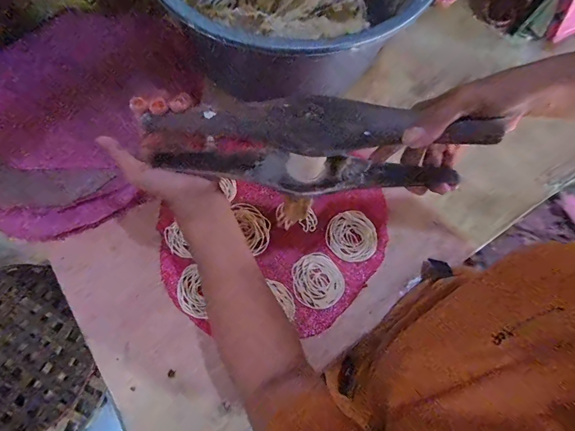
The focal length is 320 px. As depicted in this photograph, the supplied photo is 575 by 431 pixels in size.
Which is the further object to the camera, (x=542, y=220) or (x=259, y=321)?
(x=542, y=220)

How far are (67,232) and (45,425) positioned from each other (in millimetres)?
553

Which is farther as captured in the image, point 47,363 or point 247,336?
point 47,363

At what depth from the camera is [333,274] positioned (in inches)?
18.58

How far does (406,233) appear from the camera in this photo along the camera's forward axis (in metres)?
0.514

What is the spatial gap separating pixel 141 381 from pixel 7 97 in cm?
58.0

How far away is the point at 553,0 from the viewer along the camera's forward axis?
59.1 centimetres

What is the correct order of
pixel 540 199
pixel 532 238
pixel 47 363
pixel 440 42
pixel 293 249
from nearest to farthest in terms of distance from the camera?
pixel 293 249
pixel 540 199
pixel 440 42
pixel 47 363
pixel 532 238

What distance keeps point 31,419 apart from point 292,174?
2.728ft

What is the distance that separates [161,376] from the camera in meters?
0.403

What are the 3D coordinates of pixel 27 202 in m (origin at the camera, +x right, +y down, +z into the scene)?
(-0.368, -0.018, 0.425)

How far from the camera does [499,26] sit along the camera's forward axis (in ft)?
2.123

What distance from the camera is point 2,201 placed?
16.97 inches

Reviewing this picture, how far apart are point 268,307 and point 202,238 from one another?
0.108 m

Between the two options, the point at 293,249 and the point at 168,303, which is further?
the point at 293,249

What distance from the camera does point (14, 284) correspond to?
2.410 ft

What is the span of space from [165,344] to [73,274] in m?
0.163

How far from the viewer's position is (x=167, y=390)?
0.402 metres

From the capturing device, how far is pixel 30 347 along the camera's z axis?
2.311ft

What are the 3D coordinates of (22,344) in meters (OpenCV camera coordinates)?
(-0.618, 0.301, 0.701)

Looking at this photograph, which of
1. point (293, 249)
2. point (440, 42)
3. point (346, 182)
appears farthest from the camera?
point (440, 42)

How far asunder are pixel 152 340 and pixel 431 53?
0.671m

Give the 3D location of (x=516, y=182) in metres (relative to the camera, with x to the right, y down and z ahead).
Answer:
(0.363, -0.053, 0.548)
